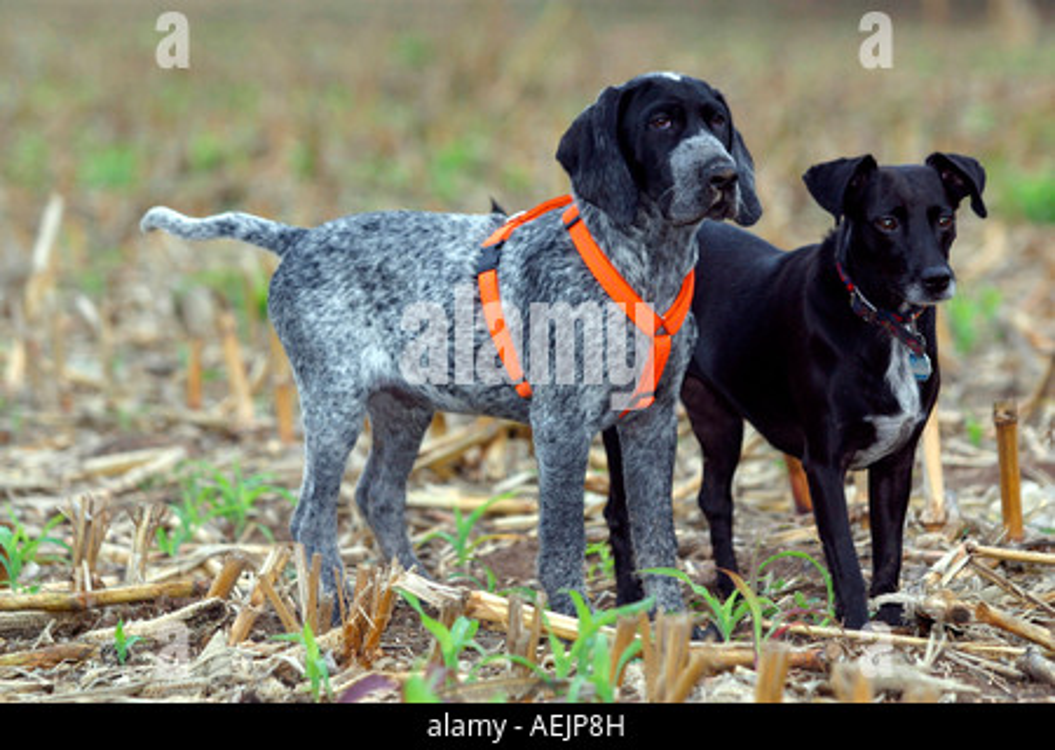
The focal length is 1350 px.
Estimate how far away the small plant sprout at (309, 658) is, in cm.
385.0
